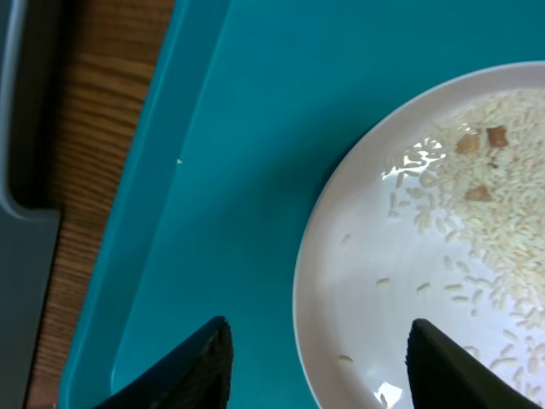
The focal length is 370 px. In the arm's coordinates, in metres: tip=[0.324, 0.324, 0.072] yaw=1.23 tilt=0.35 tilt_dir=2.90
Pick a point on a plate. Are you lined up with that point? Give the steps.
Plate: pixel (375, 282)
Where the gripper would land: (324, 269)
Gap right in the image ≈ 0.022 m
Gap up in the image ≈ -0.006 m
Image right, in the arm's axes = (cos(yaw), sin(yaw)) = (cos(1.23), sin(1.23)) = (0.334, 0.942)
Image up, in the arm's axes = (-sin(yaw), cos(yaw)) = (-0.942, 0.334)
Move = gap right · image right + gap up · image up = 0.022 · (0.334, 0.942) + (-0.006) · (-0.942, 0.334) = (0.013, 0.019) m
Target = tip + move = (0.324, 0.324) + (0.013, 0.019) = (0.337, 0.343) m
Length of the move = √(0.013² + 0.019²) = 0.023 m
Lined up (within 0.02 m)? 0.023 ≥ 0.02, so no
